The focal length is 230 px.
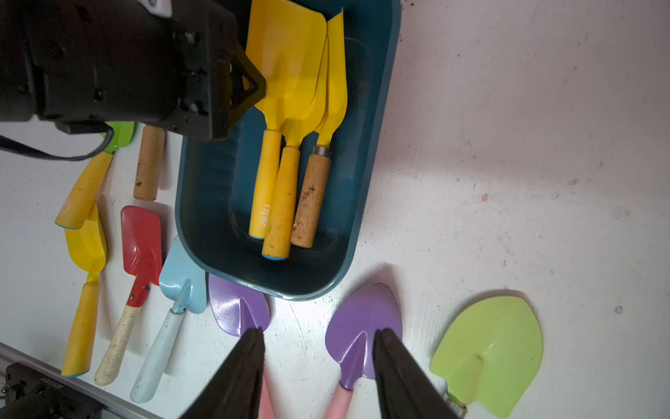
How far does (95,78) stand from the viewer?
0.367ft

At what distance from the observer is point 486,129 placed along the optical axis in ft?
0.678

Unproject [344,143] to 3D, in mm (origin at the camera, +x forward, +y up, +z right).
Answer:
(234, 61, 20)

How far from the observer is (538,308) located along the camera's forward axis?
0.668ft

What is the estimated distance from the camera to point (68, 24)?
101 millimetres

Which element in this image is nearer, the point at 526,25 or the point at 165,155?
the point at 526,25

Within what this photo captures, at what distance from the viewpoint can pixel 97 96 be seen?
0.380 ft

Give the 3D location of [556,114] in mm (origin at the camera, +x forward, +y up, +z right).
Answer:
(194, 73, 192)

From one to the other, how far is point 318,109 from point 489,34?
0.160 metres

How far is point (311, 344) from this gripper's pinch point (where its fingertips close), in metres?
0.184

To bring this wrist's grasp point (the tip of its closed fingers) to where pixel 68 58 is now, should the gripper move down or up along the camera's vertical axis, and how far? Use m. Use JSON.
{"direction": "up", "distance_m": 0.112}

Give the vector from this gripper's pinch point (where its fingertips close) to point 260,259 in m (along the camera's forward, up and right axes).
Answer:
(0.139, 0.004, -0.064)

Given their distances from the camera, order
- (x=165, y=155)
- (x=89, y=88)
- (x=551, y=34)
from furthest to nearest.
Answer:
(x=165, y=155)
(x=551, y=34)
(x=89, y=88)

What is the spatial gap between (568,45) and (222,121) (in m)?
0.275

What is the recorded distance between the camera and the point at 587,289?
19.4 centimetres

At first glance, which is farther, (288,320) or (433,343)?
(288,320)

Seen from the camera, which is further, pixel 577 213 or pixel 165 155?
pixel 165 155

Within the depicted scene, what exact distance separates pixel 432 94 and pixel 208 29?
0.185 meters

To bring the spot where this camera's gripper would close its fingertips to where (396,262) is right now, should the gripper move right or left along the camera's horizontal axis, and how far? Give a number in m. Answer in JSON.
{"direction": "right", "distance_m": 0.070}

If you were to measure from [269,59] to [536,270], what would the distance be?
0.956 ft

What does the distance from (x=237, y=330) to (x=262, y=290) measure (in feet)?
0.387

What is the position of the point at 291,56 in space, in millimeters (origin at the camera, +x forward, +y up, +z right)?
(209, 127, -29)

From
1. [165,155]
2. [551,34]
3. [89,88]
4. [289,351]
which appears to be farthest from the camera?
[165,155]

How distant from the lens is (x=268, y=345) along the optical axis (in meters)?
0.269

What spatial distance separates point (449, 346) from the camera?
218 millimetres

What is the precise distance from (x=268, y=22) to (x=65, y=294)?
0.456 meters

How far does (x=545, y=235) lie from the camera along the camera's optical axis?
7.85 inches
